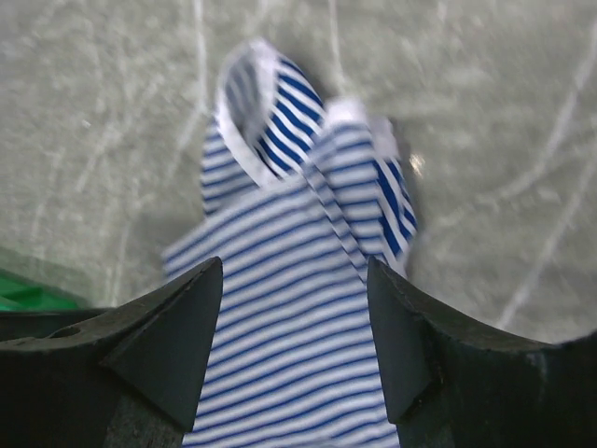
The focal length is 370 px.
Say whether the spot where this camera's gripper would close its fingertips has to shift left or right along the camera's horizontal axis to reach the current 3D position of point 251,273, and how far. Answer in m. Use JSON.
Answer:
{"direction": "left", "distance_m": 0.028}

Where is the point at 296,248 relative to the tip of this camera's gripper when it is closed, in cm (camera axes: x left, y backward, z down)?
(0.0, -5.7, -0.4)

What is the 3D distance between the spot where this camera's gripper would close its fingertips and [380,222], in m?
0.06

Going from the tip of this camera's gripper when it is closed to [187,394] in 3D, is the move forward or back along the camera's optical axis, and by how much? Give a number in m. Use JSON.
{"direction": "back", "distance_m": 0.042}

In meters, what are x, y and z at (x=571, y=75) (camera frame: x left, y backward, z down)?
(-0.131, -0.178, -0.072)

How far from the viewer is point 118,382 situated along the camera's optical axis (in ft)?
0.23

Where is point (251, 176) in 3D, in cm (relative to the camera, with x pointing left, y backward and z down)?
(3.6, -23.9, -3.0)

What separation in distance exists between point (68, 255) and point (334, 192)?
1.062 ft

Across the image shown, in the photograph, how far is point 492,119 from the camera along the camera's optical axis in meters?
0.20

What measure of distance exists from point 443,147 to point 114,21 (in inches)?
11.86

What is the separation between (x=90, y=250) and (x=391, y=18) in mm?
335

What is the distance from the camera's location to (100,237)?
0.35m

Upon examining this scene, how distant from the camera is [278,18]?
247 millimetres

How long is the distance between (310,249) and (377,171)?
56mm

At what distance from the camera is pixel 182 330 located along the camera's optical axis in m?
0.10

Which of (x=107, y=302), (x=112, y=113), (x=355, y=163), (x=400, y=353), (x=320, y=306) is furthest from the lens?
(x=107, y=302)

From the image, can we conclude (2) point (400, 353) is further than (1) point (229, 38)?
No

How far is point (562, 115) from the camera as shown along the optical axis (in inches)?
7.13

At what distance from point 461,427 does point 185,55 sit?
0.996 feet

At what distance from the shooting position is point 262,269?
219 mm

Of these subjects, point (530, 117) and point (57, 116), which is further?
point (57, 116)

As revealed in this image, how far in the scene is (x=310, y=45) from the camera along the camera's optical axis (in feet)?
0.78

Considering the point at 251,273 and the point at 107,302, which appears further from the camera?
the point at 107,302

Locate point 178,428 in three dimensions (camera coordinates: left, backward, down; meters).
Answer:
(0.035, -0.100, 0.057)

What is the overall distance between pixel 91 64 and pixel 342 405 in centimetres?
35.8

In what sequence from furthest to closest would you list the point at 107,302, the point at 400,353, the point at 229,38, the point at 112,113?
the point at 107,302 → the point at 112,113 → the point at 229,38 → the point at 400,353

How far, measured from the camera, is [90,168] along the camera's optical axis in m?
0.35
